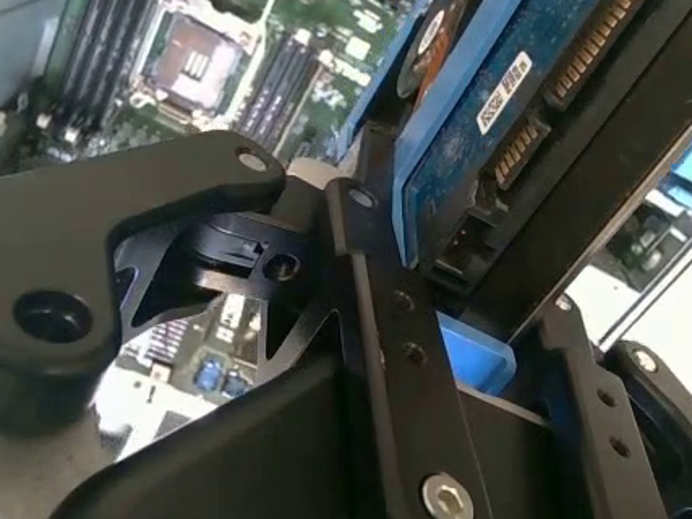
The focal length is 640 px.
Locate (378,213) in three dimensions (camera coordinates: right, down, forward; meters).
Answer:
(0.006, -0.008, 0.111)

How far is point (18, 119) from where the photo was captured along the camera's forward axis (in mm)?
477

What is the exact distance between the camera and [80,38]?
46.0cm

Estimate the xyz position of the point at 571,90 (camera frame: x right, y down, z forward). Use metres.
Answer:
(0.033, -0.025, 0.089)

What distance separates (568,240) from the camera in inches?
3.83

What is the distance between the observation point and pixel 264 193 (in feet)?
0.340

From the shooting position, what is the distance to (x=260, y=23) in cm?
44.5

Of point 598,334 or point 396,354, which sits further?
point 598,334

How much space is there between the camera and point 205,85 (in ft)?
1.552

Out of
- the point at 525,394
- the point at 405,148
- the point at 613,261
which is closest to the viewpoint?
the point at 525,394

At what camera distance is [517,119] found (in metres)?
0.095

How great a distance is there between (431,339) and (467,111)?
0.154 ft

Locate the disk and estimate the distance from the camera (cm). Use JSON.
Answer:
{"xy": [542, 54], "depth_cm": 9.5}

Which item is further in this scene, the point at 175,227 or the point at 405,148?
the point at 405,148

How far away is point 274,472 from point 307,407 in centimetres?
1.1

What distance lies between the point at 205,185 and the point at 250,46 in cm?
39.0

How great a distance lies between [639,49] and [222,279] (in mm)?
72

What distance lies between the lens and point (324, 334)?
0.096m
